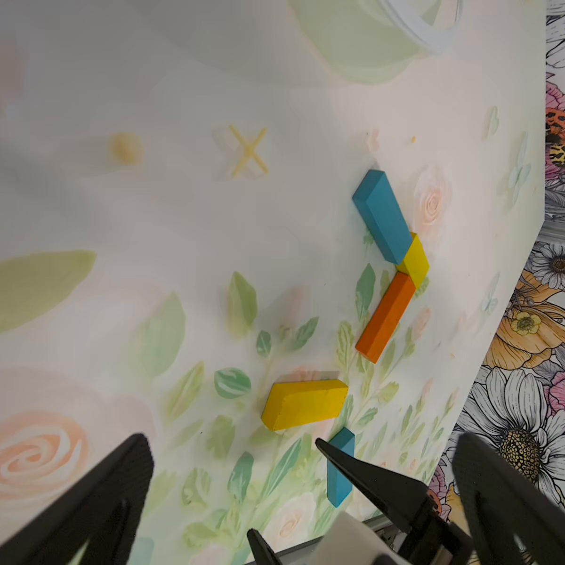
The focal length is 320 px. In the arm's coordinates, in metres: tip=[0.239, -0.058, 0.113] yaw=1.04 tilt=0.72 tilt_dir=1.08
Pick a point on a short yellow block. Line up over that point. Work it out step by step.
Short yellow block: pixel (414, 260)
Spot straight below the gripper: (173, 306)
Offset right in the image ≈ 0.234 m
Offset up in the image ≈ -0.040 m, after correcting for the viewing angle (in raw pixels, the point is above the landing spot)
Image right, in the arm's axes = (cos(yaw), sin(yaw)) = (cos(1.04), sin(1.04)) = (0.506, 0.862)
Image up, in the arm's axes = (-sin(yaw), cos(yaw)) = (-0.862, 0.506)
Move = offset right × image right + offset up × image up = 0.234 × (0.506, 0.862) + (-0.040) × (-0.862, 0.506) = (0.153, 0.181) m
Target = tip + move = (0.239, -0.058) + (0.153, 0.181) = (0.392, 0.123) m
Length of the move = √(0.153² + 0.181²) = 0.237 m
Lined up already (within 0.02 m)? 0.237 ≥ 0.02, so no
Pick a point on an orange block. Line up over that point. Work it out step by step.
Orange block: pixel (385, 318)
Spot straight below the gripper: (173, 306)
Offset right in the image ≈ 0.190 m
Offset up in the image ≈ -0.085 m
Image right, in the arm's axes = (cos(yaw), sin(yaw)) = (cos(1.04), sin(1.04)) = (0.506, 0.862)
Image up, in the arm's axes = (-sin(yaw), cos(yaw)) = (-0.862, 0.506)
Move = offset right × image right + offset up × image up = 0.190 × (0.506, 0.862) + (-0.085) × (-0.862, 0.506) = (0.169, 0.121) m
Target = tip + move = (0.239, -0.058) + (0.169, 0.121) = (0.408, 0.063) m
Length of the move = √(0.169² + 0.121²) = 0.208 m
Lined up already (within 0.02 m)? 0.208 ≥ 0.02, so no
